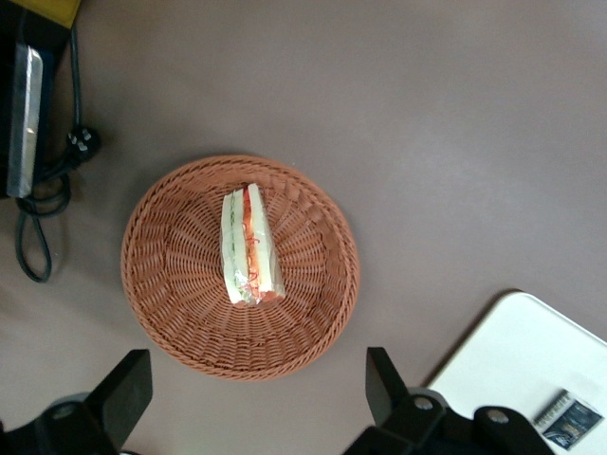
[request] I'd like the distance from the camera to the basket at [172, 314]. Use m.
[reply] 0.499 m
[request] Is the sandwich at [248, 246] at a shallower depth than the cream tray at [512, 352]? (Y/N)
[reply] Y
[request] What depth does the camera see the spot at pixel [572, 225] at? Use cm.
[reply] 48.5 cm
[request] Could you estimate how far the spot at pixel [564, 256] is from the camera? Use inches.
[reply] 19.5 in
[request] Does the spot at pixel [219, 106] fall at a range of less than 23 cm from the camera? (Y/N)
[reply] N
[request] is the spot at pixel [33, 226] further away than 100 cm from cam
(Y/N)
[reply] N
